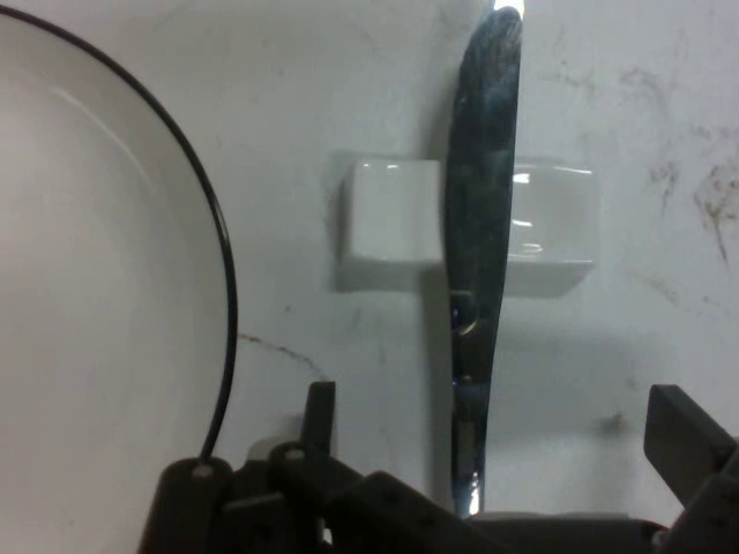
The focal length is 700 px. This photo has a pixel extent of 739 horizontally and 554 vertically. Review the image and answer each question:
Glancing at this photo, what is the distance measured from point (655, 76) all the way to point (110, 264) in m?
0.17

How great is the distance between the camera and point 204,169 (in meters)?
0.21

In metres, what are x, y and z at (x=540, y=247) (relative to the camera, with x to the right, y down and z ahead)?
(0.047, -0.008, 0.192)

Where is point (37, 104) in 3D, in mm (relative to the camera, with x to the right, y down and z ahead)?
(-97, -50, 206)

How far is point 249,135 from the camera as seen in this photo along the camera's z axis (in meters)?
0.21

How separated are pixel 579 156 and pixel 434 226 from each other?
0.06 metres

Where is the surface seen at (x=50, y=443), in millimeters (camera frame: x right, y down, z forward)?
(-87, 46, 191)

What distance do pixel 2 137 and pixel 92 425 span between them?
0.09m

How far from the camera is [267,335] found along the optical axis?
0.20m

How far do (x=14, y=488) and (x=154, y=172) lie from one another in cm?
9.4

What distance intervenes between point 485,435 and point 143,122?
0.13m

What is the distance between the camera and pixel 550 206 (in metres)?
0.20

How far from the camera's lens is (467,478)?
0.627ft

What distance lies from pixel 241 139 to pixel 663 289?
5.26 inches

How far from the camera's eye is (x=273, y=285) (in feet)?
0.67

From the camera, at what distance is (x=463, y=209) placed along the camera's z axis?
0.19 m

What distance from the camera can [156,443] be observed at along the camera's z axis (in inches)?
7.54

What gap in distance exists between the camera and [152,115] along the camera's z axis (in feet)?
0.65
